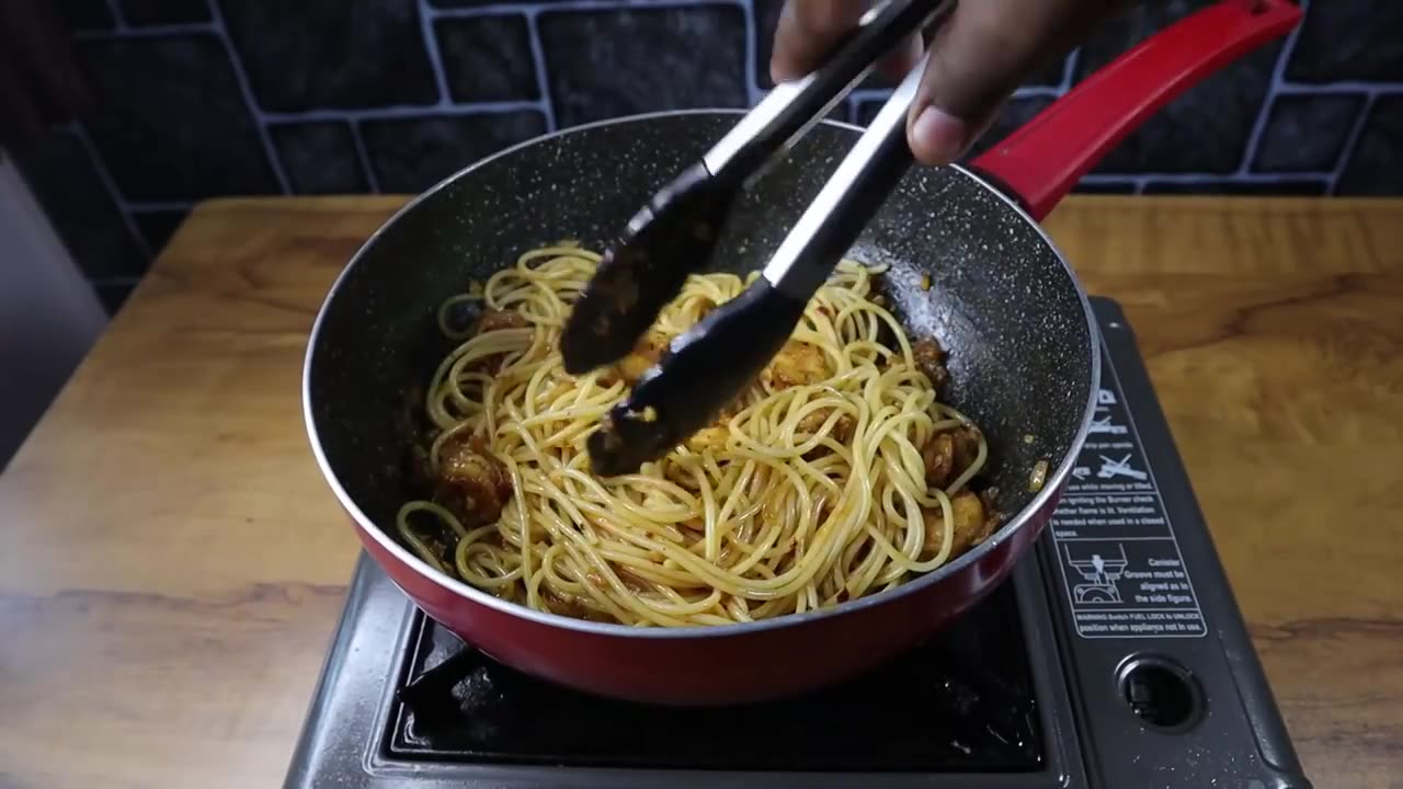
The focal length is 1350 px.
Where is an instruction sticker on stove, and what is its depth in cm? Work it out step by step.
Position in the image: (1121, 537)
Opposite edges: (1107, 354), (1138, 635)
Size in the image = sqrt((1138 - 1107)^2 + (635 - 354)^2) = 283 px
Real size: about 11.1 cm
Distance from the camera = focal length * real size / size in the image = 1350 * 11.1 / 283 = 53.0 cm
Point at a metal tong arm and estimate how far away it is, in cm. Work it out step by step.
Position in the image: (760, 305)
Opposite edges: (611, 473), (925, 60)
Size in the image = sqrt((925 - 611)^2 + (473 - 60)^2) = 519 px
Real size: about 17.1 cm
Distance from the camera = focal length * real size / size in the image = 1350 * 17.1 / 519 = 44.5 cm
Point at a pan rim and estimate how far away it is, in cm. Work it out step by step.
Position in the image: (689, 630)
Opposite edges: (307, 429), (1082, 445)
Size in the image = sqrt((1082 - 307)^2 + (445 - 429)^2) = 775 px
Real size: about 24.0 cm
Distance from the camera = focal length * real size / size in the image = 1350 * 24.0 / 775 = 41.8 cm
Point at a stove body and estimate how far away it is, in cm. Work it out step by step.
Position in the image: (923, 720)
Opposite edges: (299, 749), (1246, 629)
Size in the image = sqrt((1246 - 299)^2 + (749 - 629)^2) = 955 px
Real size: about 34.4 cm
Distance from the camera = focal length * real size / size in the image = 1350 * 34.4 / 955 = 48.6 cm
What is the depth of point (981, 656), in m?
0.495
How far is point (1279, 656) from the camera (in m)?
0.519
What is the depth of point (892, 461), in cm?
55.3
